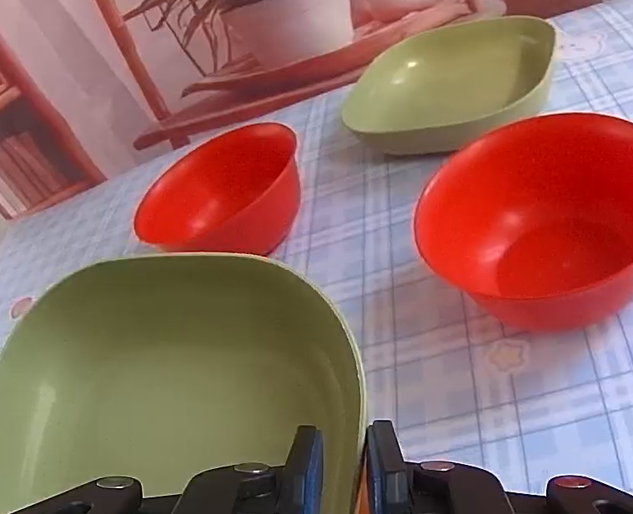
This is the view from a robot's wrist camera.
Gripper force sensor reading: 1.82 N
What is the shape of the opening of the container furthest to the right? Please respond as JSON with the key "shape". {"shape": "round"}
Depth to the red bowl at column 549, row 219, please. 29.7 cm.
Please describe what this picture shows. The picture shows two red bowls and two green bowls on a light blue checked cloth, with dark gripper fingers at the bottom edge and a plant pot in the background.
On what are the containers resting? On a checked cloth
Along the viewing direction, how far away is point column 244, row 150? 42.4 cm.
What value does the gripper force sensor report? The gripper force sensor reports 1.82 N.
